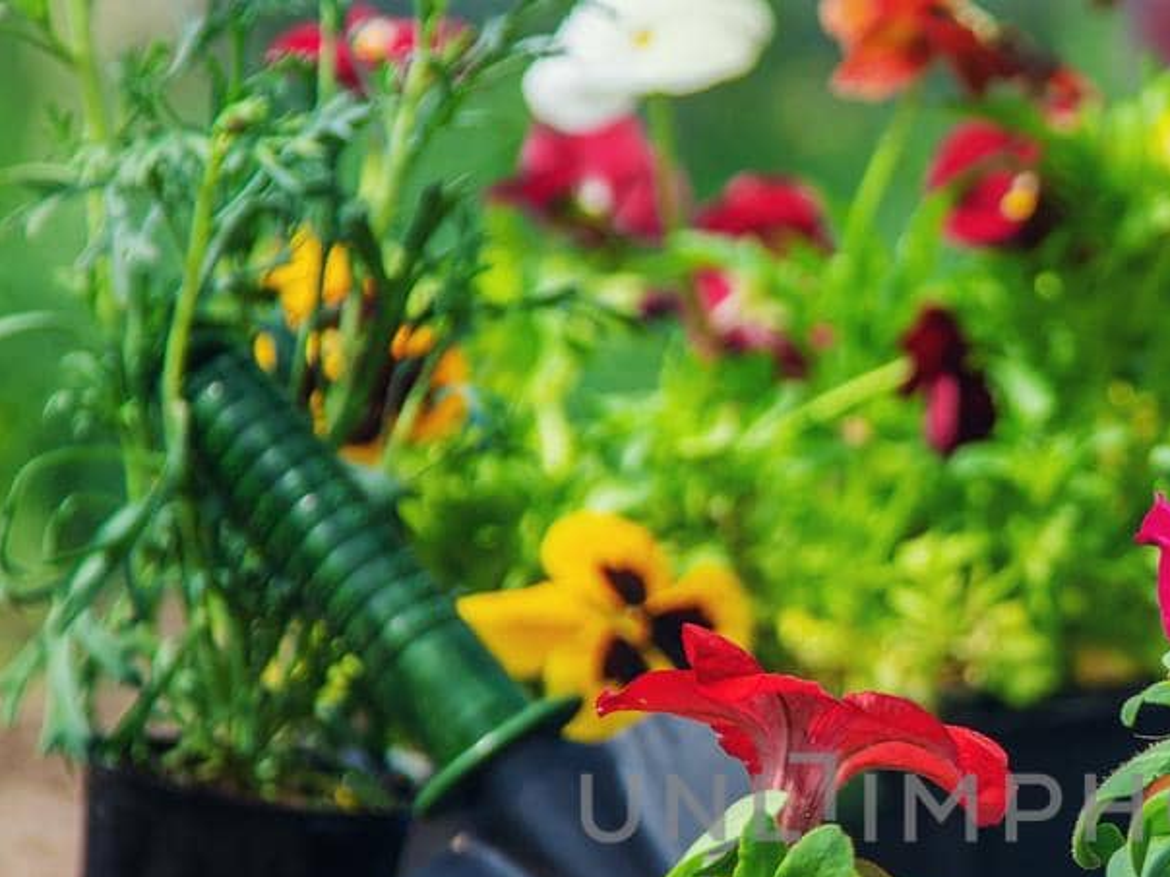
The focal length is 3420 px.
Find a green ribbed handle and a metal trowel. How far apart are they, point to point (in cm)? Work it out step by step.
Green ribbed handle: pixel (357, 574), depth ~ 84.0 cm
Metal trowel: pixel (492, 816), depth ~ 85.2 cm
Offset in the image plane ~ 6.7 cm
Depth offset = 85.2 - 84.0 = 1.2 cm
Total distance = sqrt(offset in the image plane**2 + depth offset**2) = sqrt(6.7**2 + 1.2**2) = 6.8 cm
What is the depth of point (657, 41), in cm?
93.7
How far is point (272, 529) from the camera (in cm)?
84.1
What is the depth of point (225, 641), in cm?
88.1
